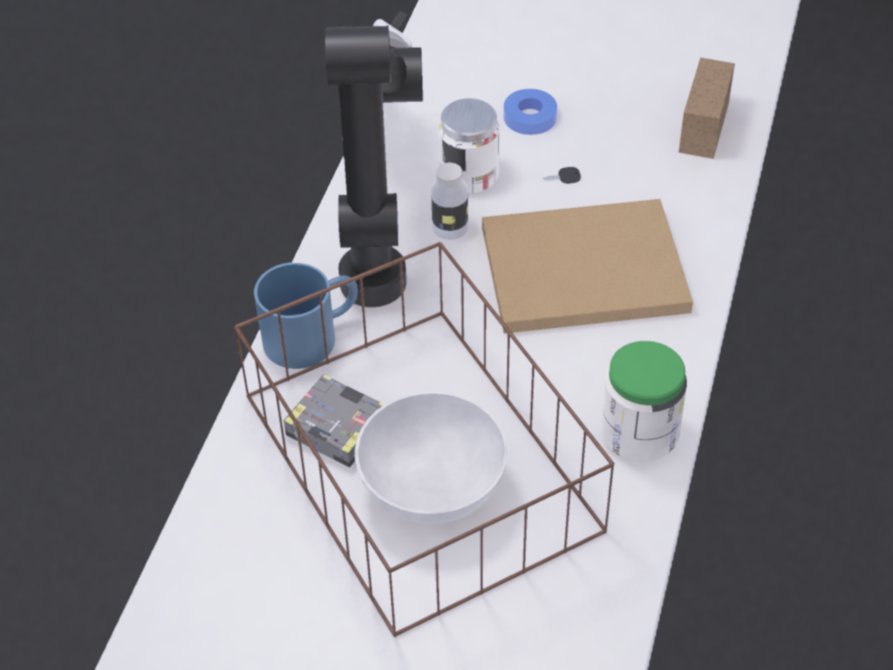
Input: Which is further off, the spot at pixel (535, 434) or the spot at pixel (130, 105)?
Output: the spot at pixel (130, 105)
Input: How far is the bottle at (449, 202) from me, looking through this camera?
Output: 1.88 m
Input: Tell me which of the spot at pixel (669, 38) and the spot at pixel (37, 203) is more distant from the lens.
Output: the spot at pixel (37, 203)
